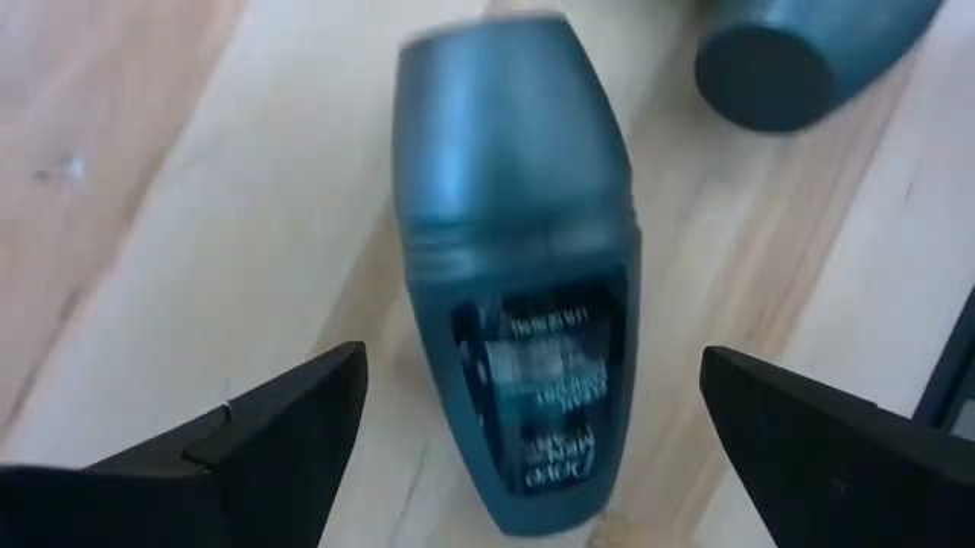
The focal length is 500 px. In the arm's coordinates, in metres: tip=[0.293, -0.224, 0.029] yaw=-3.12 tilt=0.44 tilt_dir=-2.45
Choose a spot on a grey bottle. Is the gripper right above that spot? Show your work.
Grey bottle: at (520, 229)
Going straight down, the gripper lands at: (537, 364)
Gap right in the picture ≈ -0.015 m
Gap up in the picture ≈ 0.029 m
Picture right, in the arm's axes = (cos(yaw), sin(yaw)) = (cos(-3.12), sin(-3.12)) = (-1.000, -0.022)
Picture up, in the arm's axes = (-sin(yaw), cos(yaw)) = (0.022, -1.000)
Move = gap right × picture right + gap up × picture up = -0.015 × (-1.000, -0.022) + 0.029 × (0.022, -1.000) = (0.016, -0.029) m
Goal = tip + move = (0.293, -0.224) + (0.016, -0.029) = (0.309, -0.253) m
Distance to move = √(0.016² + (-0.029)²) = 0.033 m
Lined up (within 0.02 m)? 0.033 ≥ 0.02, so no
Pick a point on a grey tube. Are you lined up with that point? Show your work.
Grey tube: at (794, 54)
Going straight down, the gripper lands at: (537, 364)
Gap right in the picture ≈ 0.042 m
Gap up in the picture ≈ 0.064 m
Picture right, in the arm's axes = (cos(yaw), sin(yaw)) = (cos(-3.12), sin(-3.12)) = (-1.000, -0.022)
Picture up, in the arm's axes = (-sin(yaw), cos(yaw)) = (0.022, -1.000)
Move = gap right × picture right + gap up × picture up = 0.042 × (-1.000, -0.022) + 0.064 × (0.022, -1.000) = (-0.041, -0.065) m
Goal = tip + move = (0.293, -0.224) + (-0.041, -0.065) = (0.252, -0.289) m
Distance to move = √((-0.041)² + (-0.065)²) = 0.077 m
Lined up (within 0.02 m)? 0.077 ≥ 0.02, so no
